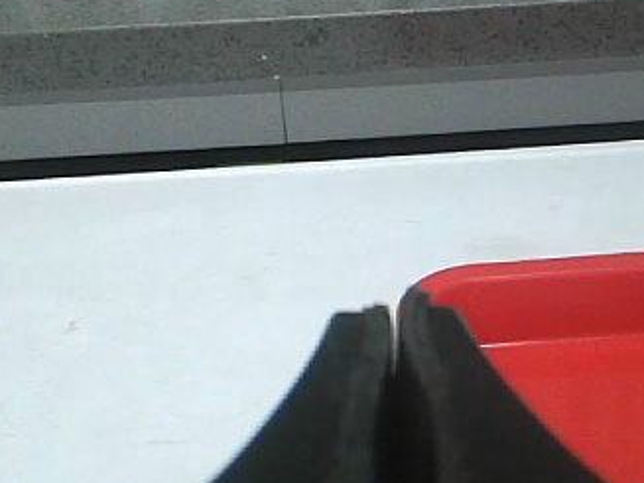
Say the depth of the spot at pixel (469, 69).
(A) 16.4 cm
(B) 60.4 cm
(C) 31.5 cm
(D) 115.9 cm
(B)
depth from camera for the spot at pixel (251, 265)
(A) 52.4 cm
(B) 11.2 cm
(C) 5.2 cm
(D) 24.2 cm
(A)
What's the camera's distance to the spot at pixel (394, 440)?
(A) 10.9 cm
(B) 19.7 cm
(A)
